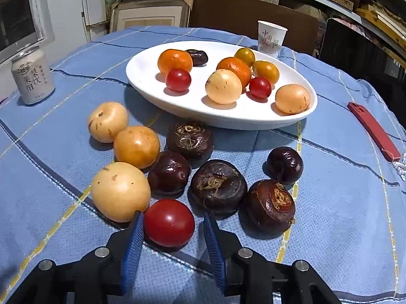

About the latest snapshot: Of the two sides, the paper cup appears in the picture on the right.
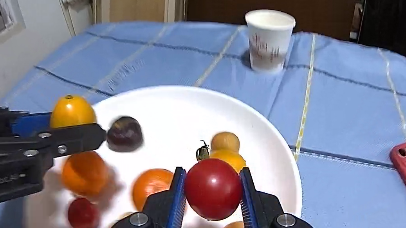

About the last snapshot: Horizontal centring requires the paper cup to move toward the left.
